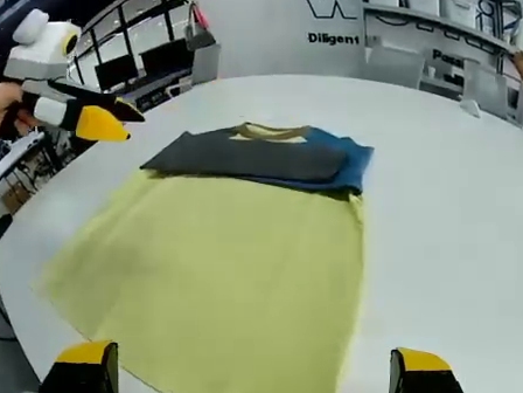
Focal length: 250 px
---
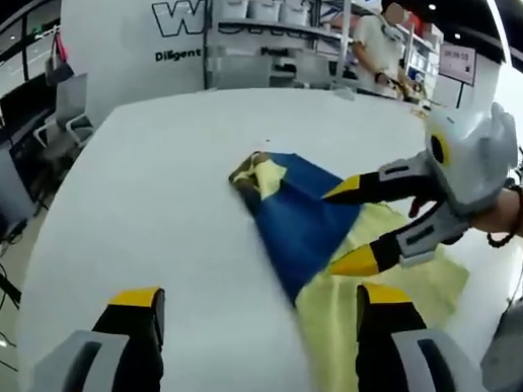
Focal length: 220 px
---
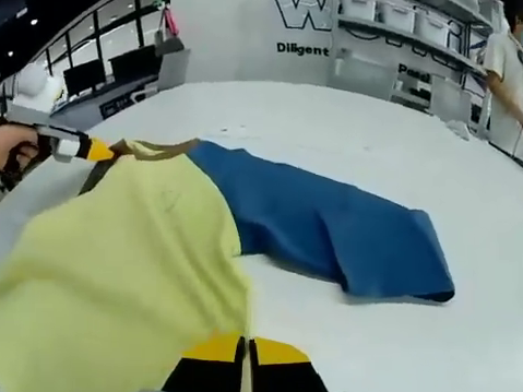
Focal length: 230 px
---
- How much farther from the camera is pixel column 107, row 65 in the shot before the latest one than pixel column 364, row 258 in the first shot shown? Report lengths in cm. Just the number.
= 134.0
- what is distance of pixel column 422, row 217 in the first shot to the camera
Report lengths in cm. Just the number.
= 23.6
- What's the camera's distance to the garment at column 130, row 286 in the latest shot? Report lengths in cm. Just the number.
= 12.9
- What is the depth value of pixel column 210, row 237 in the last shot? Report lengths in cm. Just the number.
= 17.0
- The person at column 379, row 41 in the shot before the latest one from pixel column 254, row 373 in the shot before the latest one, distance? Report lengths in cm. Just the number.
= 176.7
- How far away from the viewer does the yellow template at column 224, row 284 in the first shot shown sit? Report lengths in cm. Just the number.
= 19.7
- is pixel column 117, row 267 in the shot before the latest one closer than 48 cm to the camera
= yep
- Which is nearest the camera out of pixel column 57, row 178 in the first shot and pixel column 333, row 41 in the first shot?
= pixel column 57, row 178 in the first shot
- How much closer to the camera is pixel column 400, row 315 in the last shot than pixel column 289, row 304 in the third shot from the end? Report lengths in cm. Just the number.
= 5.4
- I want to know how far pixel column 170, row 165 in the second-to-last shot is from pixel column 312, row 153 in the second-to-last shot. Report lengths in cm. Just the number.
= 29.0
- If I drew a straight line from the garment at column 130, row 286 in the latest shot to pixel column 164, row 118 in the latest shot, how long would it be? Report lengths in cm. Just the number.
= 43.7
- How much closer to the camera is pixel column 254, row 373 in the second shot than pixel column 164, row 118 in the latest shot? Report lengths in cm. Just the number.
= 33.4
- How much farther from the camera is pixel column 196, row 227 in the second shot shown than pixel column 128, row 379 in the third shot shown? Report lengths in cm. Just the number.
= 18.2
